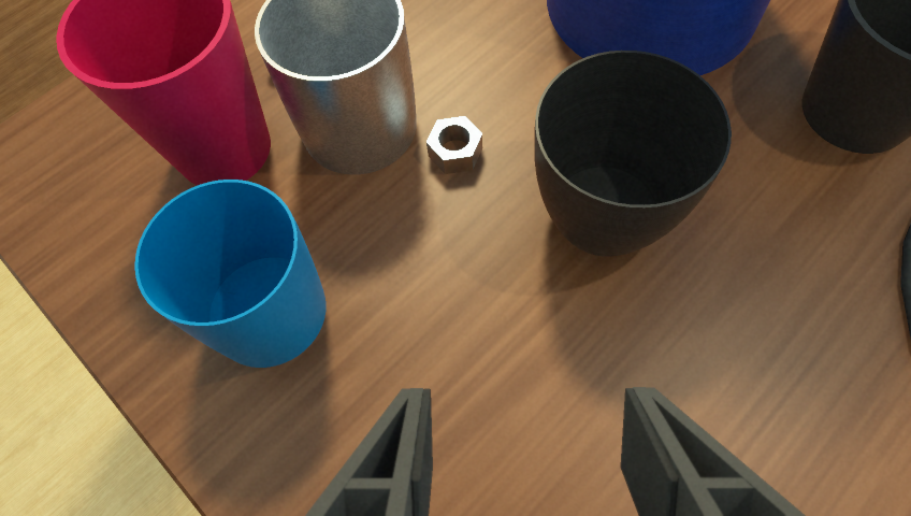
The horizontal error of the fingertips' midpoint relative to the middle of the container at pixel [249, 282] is 145 millimetres.
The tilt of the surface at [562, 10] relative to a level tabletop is 89 deg.
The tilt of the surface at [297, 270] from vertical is 1 deg.
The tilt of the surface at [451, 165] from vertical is 1 deg.
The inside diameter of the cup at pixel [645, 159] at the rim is 76 millimetres.
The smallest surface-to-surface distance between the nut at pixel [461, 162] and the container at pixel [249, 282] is 85 millimetres.
